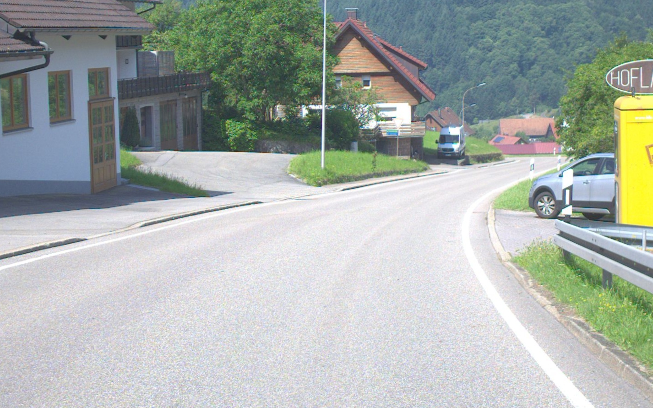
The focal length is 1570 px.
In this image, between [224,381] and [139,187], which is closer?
[224,381]

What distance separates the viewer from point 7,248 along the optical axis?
932 inches

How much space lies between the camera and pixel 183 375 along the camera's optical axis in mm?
11112

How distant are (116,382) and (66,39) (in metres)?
34.9

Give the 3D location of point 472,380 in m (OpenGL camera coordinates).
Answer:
(1.03, -1.23, -11.06)

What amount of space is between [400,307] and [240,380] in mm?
5533

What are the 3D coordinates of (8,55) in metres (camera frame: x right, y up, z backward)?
(-7.11, 3.31, -35.00)

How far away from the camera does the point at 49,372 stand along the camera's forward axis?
36.5ft

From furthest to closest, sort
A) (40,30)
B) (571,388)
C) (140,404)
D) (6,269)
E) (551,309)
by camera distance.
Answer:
1. (40,30)
2. (6,269)
3. (551,309)
4. (571,388)
5. (140,404)

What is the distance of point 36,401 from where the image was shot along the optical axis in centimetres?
994

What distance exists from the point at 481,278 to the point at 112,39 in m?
31.0

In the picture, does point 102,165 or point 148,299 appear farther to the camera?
point 102,165

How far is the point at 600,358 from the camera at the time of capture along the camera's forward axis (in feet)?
40.3

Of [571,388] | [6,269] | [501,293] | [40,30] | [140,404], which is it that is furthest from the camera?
[40,30]

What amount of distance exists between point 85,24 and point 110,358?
31963mm

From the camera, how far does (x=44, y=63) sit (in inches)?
1677

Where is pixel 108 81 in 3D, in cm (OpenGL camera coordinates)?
(-688, 386, -4943)

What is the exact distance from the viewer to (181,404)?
388 inches

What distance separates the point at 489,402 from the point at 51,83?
34438 millimetres

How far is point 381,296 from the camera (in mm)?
17367

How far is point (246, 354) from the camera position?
40.4 ft

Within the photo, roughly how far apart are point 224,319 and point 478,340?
2.66m

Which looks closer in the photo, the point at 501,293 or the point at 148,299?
the point at 148,299
